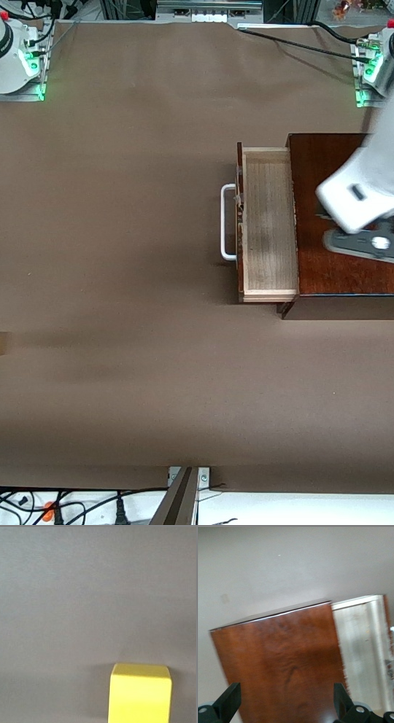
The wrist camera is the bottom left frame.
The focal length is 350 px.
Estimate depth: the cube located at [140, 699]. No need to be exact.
about 28 cm

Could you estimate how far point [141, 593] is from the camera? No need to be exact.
about 31 cm

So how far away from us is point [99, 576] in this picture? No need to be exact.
about 32 cm

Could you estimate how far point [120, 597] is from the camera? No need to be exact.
about 32 cm

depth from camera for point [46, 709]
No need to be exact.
about 34 cm

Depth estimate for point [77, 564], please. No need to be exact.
about 32 cm

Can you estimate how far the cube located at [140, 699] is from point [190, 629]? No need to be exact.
about 8 cm

